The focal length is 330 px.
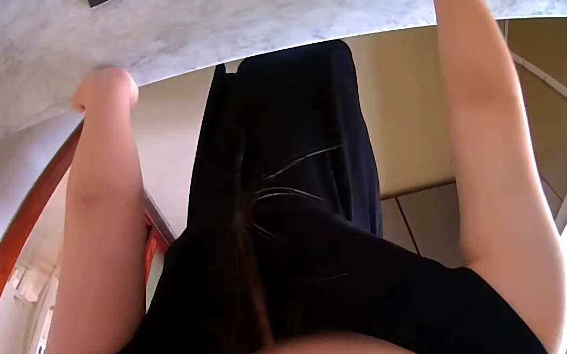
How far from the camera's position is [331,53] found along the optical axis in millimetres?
820

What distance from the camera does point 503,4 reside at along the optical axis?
15.70 inches

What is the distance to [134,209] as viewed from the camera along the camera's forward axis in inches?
12.30

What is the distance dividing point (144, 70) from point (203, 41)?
10.7cm

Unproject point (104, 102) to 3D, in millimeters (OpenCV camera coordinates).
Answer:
(-234, -92, 376)

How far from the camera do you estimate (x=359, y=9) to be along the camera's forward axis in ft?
1.374

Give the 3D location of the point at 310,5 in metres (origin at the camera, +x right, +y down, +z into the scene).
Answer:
(0.034, -0.237, 0.413)

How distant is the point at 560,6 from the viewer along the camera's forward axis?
392mm

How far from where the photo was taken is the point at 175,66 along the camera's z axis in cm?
46.0

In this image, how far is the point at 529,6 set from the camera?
1.299 ft

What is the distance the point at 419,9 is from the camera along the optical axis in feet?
1.369

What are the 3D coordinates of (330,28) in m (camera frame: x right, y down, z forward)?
(0.066, -0.210, 0.433)

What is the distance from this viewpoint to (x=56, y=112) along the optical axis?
0.505 metres
